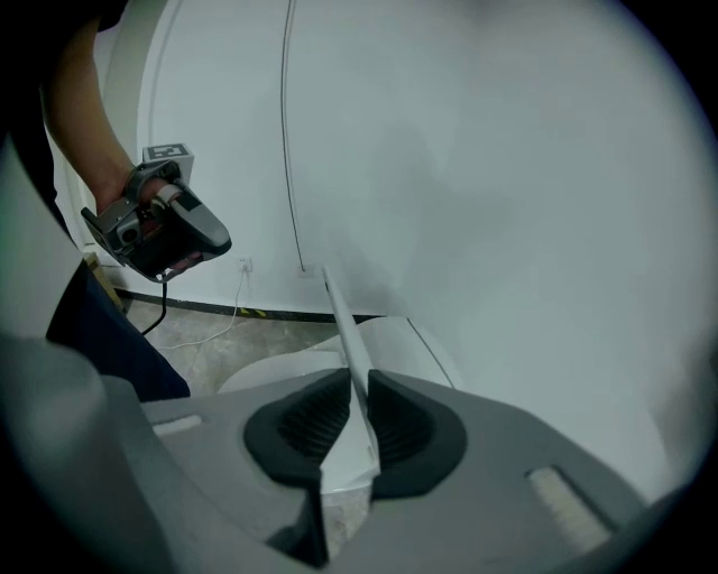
**Question:** What's the depth of the spot at pixel column 384, row 335 in this frame? Answer in a sentence.
**Answer:** It's 18.4 inches away.

**Question:** What's the depth of the spot at pixel column 355, row 272 in this frame? Answer in a sentence.
**Answer:** It's 38.9 inches away.

**Question:** What's the depth of the spot at pixel column 217, row 267 in this frame? Answer in a sentence.
**Answer:** It's 31.9 inches away.

